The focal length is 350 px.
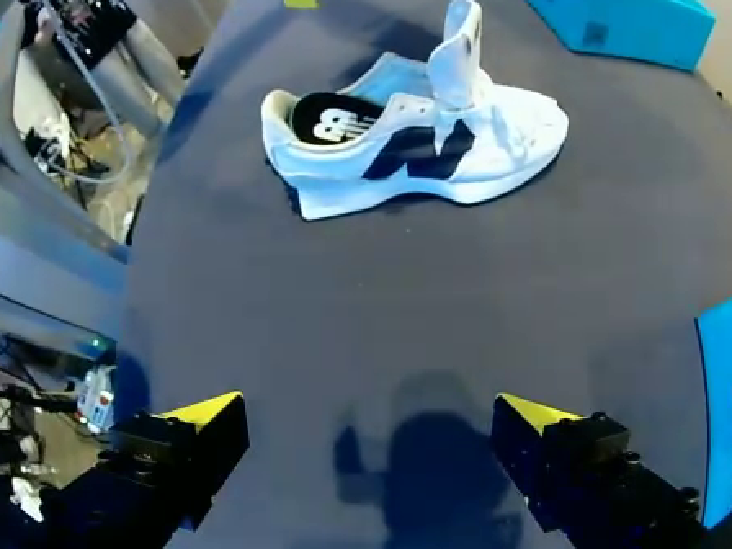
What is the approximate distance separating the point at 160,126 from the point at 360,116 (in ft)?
5.560

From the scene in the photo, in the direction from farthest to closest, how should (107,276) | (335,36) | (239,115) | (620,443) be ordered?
(107,276) → (335,36) → (239,115) → (620,443)

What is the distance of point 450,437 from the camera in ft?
0.804

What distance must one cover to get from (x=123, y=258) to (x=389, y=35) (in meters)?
0.728

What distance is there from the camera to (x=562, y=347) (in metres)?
0.250

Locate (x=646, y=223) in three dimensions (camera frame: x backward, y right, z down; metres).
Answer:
(-0.267, 0.291, -0.054)

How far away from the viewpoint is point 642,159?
0.290 meters

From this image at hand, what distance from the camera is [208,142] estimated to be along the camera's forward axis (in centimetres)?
41.7

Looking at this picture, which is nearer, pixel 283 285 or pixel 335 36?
pixel 283 285

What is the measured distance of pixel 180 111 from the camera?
0.467 m

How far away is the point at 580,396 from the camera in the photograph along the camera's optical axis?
0.232 meters

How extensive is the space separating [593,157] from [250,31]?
2.095ft

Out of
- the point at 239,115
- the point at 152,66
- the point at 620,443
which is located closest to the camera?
the point at 620,443

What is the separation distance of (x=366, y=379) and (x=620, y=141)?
15.32 inches

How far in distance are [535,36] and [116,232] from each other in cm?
195.2

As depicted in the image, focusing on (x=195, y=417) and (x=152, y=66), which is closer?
(x=195, y=417)

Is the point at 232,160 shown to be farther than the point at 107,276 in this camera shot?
No

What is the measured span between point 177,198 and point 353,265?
0.864 ft

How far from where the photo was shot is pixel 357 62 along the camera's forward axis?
419 mm

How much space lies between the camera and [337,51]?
1.443 ft

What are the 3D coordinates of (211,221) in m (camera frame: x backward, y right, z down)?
(-0.364, -0.177, -0.061)

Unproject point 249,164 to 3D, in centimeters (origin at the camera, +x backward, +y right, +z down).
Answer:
(-38.4, -14.1, -13.3)

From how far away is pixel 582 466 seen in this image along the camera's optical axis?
0.217 feet
